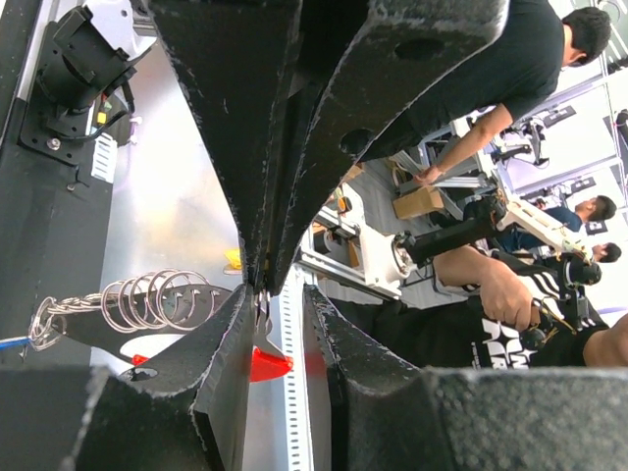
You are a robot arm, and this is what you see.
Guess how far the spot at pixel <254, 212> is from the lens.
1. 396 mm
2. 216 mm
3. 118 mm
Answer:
3
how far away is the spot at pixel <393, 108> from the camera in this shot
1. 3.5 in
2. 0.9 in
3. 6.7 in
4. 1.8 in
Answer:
1
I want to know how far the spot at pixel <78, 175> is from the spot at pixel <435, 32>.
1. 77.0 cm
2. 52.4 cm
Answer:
2
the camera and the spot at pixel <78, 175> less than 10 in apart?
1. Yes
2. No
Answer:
2
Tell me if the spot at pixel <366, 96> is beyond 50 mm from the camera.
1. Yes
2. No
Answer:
1
